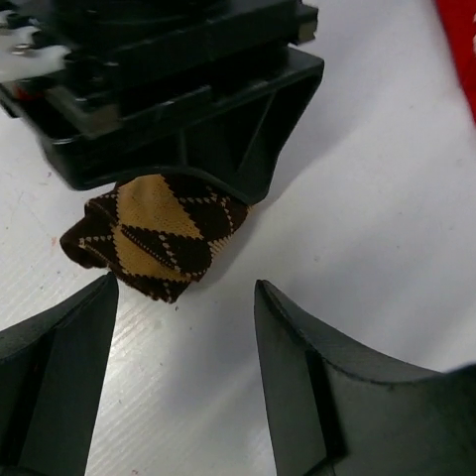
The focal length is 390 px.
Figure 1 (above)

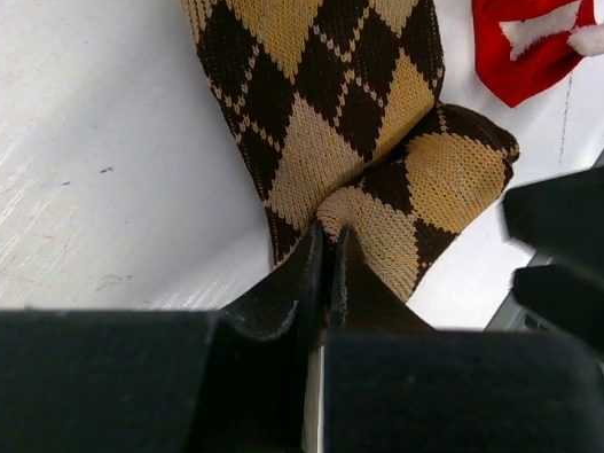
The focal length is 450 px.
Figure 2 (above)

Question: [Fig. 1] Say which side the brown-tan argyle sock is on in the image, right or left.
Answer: left

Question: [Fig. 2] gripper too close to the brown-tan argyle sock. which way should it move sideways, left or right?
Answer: left

